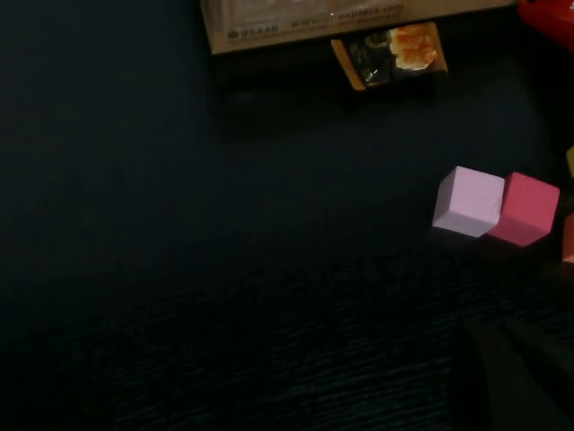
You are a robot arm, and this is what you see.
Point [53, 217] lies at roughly 38.9cm from the camera.
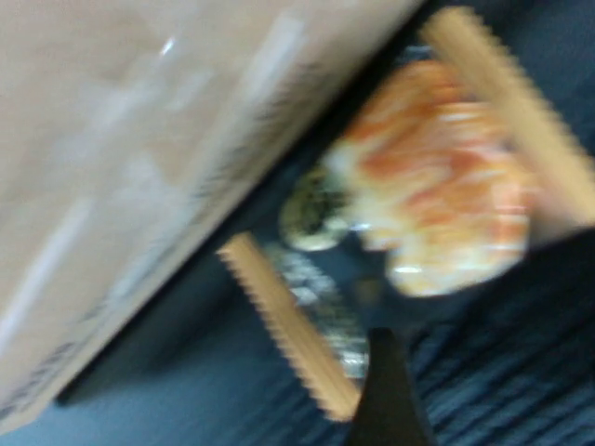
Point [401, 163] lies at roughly 11.2cm from the camera.
